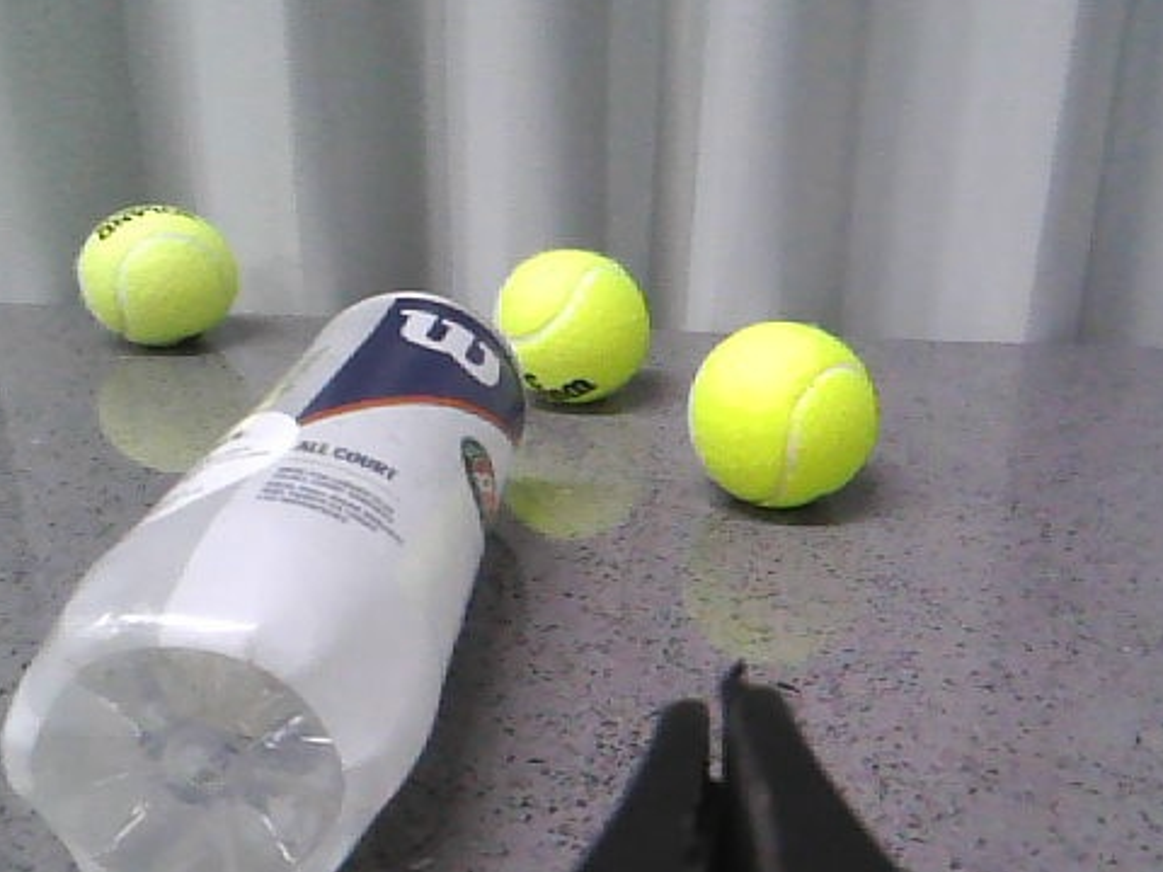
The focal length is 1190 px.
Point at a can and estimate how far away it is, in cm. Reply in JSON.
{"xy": [299, 597], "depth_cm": 22.7}
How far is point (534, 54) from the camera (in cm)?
61.7
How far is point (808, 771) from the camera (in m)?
0.10
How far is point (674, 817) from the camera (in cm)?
8.8
